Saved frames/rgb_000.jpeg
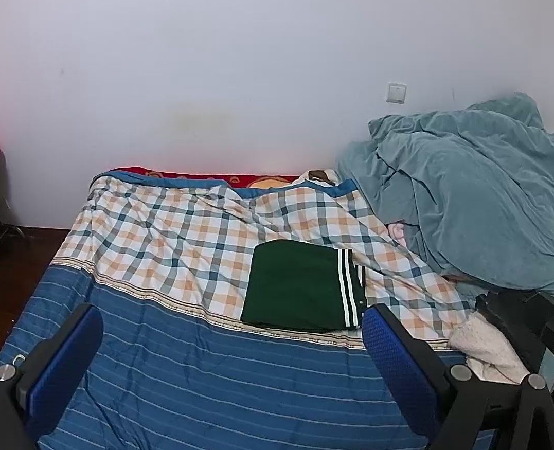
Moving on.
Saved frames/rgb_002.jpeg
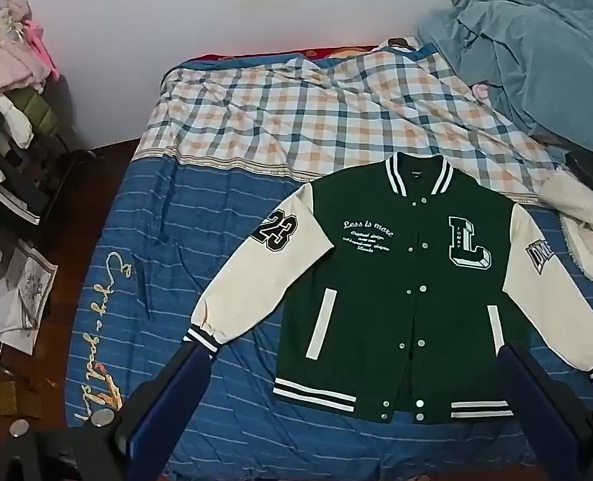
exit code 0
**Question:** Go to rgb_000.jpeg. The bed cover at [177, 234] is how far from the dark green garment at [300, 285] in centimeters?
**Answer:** approximately 45.6 cm

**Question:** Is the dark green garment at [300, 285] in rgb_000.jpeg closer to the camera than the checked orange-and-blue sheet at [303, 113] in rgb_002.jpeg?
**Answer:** yes

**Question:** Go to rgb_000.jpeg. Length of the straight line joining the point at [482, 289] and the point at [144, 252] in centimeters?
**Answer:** approximately 116.9 cm

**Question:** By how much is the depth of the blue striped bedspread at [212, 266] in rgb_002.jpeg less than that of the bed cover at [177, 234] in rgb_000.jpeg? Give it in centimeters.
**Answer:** 17.4 cm

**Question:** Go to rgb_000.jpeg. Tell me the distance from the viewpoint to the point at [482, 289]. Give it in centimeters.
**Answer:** approximately 92.5 cm

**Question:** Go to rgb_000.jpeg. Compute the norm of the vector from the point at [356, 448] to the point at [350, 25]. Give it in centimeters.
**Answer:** approximately 133.9 cm

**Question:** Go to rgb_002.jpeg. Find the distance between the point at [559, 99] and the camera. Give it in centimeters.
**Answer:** approximately 80.3 cm

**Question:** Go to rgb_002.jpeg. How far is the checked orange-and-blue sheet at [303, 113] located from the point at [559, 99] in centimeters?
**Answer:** approximately 85.7 cm

